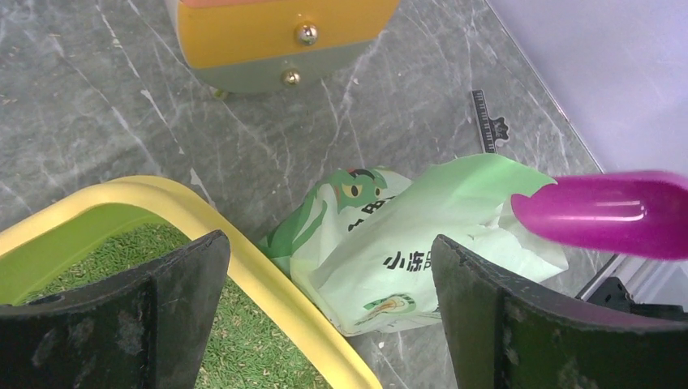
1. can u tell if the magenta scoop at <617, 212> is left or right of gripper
right
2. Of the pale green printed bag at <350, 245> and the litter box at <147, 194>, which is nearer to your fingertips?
pale green printed bag
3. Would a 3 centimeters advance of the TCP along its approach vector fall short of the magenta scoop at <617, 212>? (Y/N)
Y
